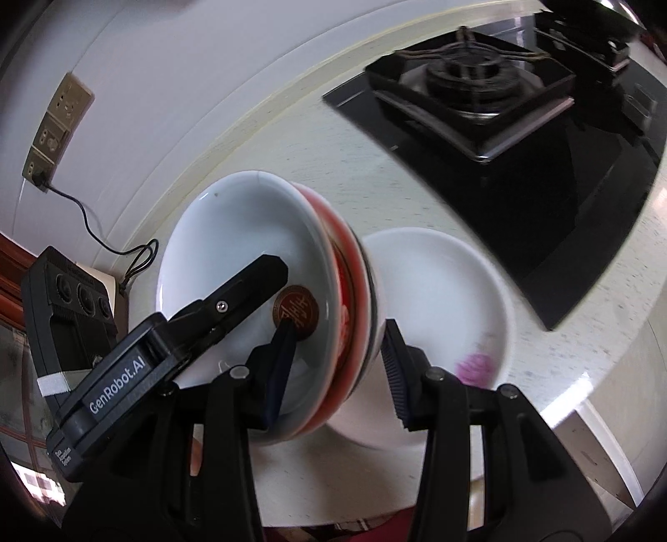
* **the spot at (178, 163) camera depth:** 16.8 inches
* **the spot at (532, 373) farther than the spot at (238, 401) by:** 3.0 inches
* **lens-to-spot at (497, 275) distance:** 6.5 inches
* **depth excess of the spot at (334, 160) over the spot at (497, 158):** 4.2 inches
